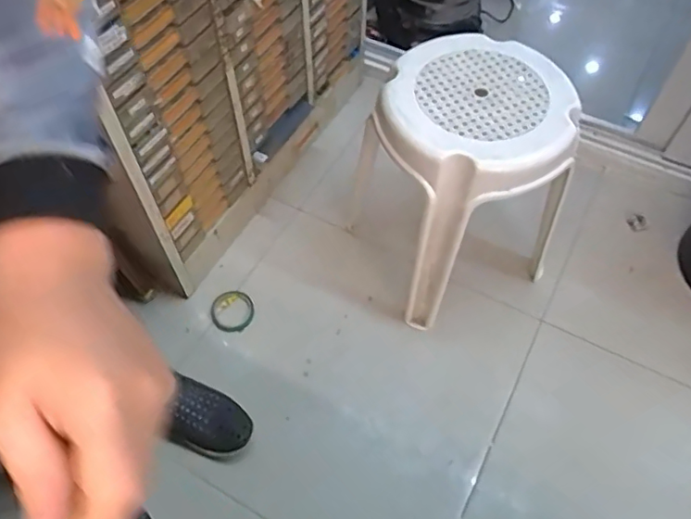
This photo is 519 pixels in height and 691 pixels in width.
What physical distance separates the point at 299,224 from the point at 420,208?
30.5cm

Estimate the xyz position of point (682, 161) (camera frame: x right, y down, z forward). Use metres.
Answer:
(0.807, -0.234, 1.333)

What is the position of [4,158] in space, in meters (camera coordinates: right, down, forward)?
(-0.191, -0.057, 0.312)

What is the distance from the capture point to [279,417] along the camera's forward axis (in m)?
1.06

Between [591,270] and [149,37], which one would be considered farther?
[591,270]

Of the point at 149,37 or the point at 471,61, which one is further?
the point at 471,61

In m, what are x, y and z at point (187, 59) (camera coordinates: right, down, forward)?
(-0.247, -0.312, 0.870)

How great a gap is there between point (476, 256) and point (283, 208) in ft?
1.52

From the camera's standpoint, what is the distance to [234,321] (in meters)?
1.15

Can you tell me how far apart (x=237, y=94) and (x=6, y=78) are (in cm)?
71.8

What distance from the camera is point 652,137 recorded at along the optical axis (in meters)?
1.53

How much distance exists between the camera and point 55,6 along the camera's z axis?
13.40 inches

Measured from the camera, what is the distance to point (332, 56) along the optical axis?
1.29m

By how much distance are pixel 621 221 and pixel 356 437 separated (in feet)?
2.64

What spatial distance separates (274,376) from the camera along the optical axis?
1.09 metres

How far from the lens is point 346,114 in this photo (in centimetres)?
151.7

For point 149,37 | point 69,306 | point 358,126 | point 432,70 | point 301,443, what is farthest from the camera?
point 358,126

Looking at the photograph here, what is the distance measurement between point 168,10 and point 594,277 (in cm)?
100.2

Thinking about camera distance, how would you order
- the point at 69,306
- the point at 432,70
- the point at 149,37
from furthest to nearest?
the point at 432,70
the point at 149,37
the point at 69,306

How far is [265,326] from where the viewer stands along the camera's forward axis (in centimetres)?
115.2

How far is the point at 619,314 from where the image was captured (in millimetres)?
1189

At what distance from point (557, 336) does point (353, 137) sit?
2.382 feet

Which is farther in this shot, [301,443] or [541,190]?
[541,190]
